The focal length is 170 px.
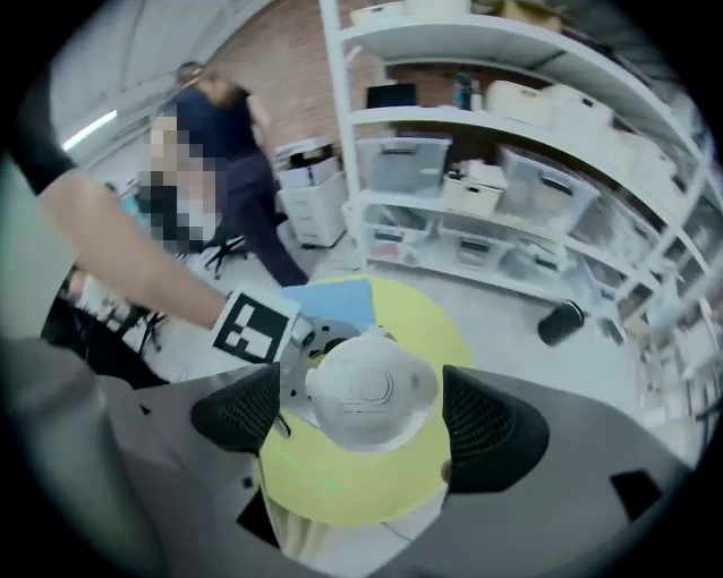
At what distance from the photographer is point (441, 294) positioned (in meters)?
1.18

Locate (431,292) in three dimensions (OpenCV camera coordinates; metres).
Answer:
(0.506, 0.030, 1.194)

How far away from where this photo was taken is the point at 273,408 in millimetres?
75

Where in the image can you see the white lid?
(367, 389)

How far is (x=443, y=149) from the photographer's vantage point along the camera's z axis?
1.858 feet

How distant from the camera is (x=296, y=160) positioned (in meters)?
1.26

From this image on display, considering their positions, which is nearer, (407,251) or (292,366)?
(292,366)

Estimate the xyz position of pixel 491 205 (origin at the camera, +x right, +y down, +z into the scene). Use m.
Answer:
(0.571, -0.364, 0.601)

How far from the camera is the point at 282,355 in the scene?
0.15m

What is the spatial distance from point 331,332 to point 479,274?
1158 mm

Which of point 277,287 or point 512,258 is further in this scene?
point 277,287

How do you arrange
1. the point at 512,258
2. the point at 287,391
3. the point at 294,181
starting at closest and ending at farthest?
the point at 287,391, the point at 512,258, the point at 294,181

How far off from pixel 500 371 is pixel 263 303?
4.034 ft

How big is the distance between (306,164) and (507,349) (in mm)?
1958

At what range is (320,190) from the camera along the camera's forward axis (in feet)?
4.12

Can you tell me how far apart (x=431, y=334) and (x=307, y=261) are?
1526mm

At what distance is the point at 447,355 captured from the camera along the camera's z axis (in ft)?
0.98

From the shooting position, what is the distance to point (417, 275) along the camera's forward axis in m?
1.30
